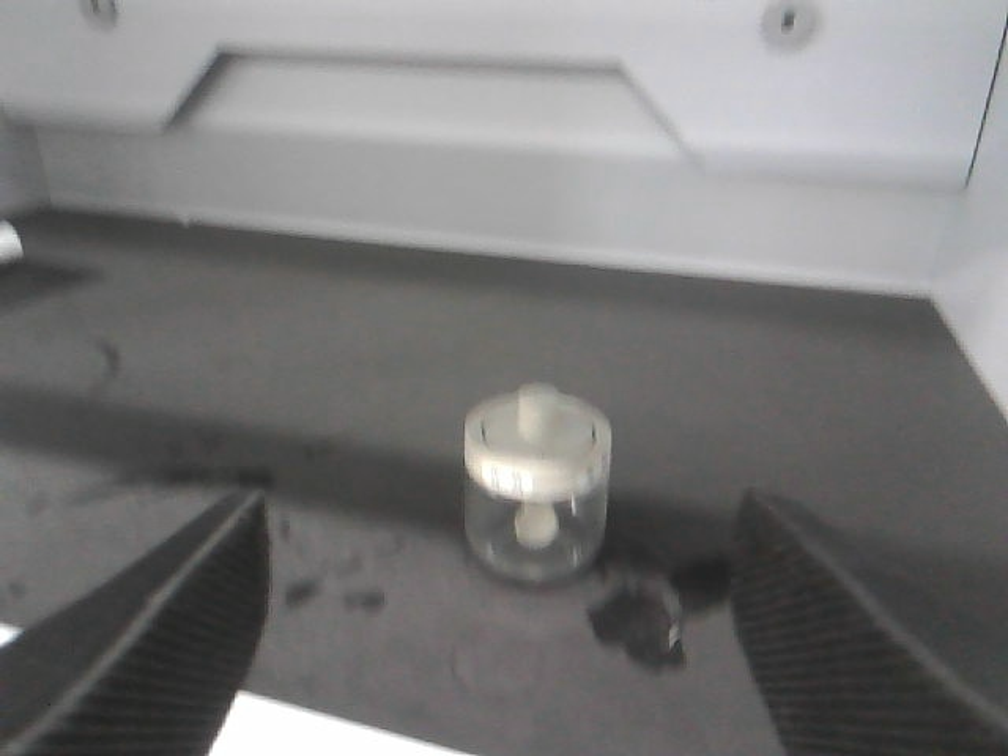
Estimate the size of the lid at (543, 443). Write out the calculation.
Real size ~ 7.7 cm
Edge pixels: (465, 443), (610, 443)
Apparent size = 610 - 465 = 145 px
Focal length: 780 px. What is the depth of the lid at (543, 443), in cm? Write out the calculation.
Depth = focal length * real size / apparent size = 780 * 7.7 / 145 = 41.4 cm
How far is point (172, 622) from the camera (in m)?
0.079
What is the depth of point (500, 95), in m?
0.911
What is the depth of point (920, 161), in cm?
79.3
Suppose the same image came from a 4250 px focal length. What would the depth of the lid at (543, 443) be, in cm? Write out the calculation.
Depth = focal length * real size / apparent size = 4250 * 7.7 / 145 = 225.7 cm
